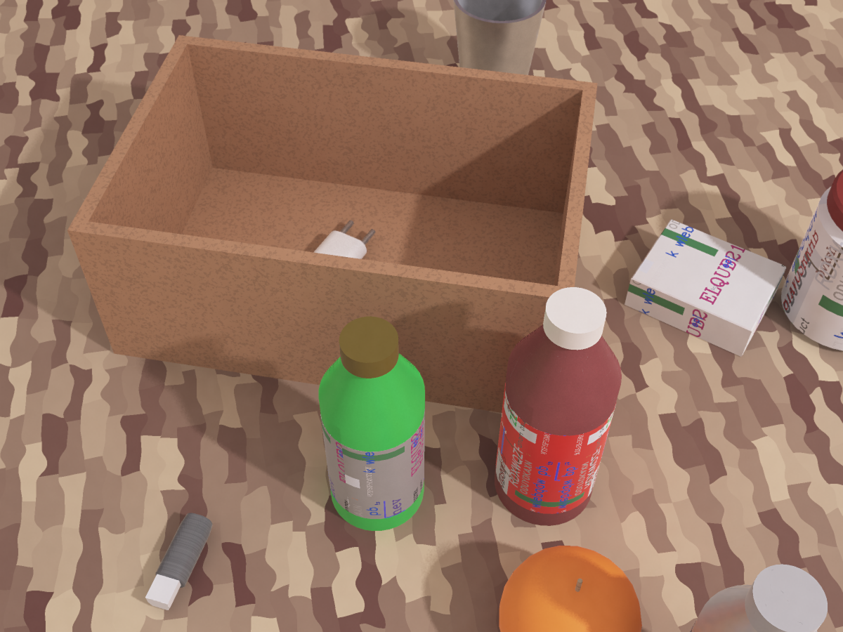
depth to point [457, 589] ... 0.58 m
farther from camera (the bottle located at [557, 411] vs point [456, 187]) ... Point [456, 187]
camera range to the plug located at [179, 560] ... 0.57 m
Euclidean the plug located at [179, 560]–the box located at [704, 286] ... 0.39 m
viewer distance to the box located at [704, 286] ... 0.69 m
